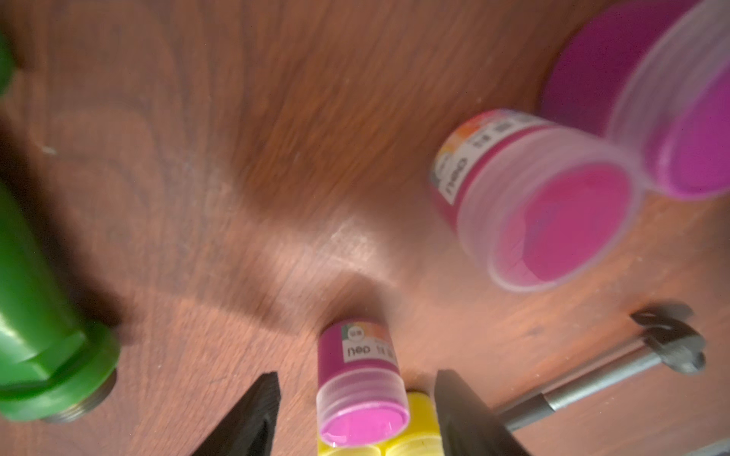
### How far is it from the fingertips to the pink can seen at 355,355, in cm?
0.8 centimeters

